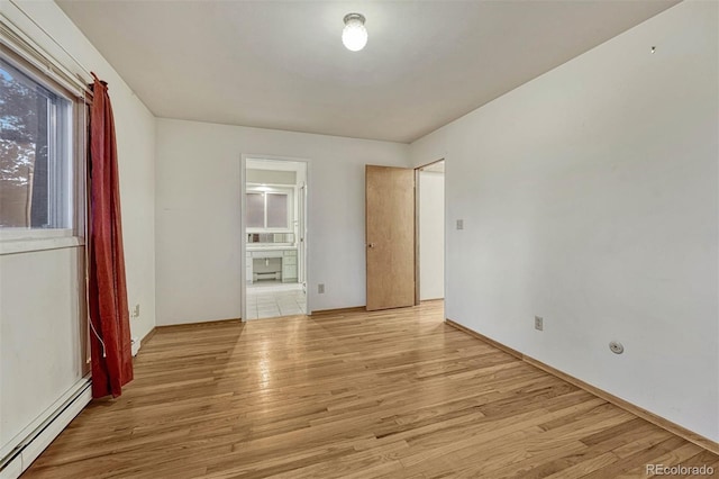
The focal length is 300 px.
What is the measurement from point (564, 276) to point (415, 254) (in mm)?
2317

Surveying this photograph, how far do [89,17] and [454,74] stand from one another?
252 centimetres

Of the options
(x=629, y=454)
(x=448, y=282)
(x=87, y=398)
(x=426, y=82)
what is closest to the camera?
(x=629, y=454)

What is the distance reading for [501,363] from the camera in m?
2.64

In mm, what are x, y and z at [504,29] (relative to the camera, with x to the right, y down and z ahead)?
(937, -1349, 1938)

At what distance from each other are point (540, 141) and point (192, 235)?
378cm

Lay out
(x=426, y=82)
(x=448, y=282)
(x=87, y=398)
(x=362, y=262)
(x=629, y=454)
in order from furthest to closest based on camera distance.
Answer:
(x=362, y=262) > (x=448, y=282) > (x=426, y=82) > (x=87, y=398) > (x=629, y=454)

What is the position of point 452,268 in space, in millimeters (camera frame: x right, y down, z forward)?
(1134, 350, 3682)

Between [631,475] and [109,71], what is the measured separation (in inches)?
165

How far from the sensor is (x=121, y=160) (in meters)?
2.55

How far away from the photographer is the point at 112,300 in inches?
78.9

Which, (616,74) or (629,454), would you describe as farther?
(616,74)

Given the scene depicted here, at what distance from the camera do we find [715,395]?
5.28ft

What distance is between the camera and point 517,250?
9.11 feet

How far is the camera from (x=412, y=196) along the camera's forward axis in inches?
179

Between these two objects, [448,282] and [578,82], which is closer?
[578,82]

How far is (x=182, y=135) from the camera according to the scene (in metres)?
3.55

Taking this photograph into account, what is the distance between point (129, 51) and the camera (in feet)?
7.15

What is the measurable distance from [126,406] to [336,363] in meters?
1.48

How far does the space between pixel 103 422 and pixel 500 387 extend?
2616 mm

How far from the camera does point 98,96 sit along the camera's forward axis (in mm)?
1998

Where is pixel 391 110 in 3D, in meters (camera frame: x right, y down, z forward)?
(0.35, -1.40, 3.27)

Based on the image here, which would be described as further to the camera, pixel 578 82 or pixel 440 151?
pixel 440 151
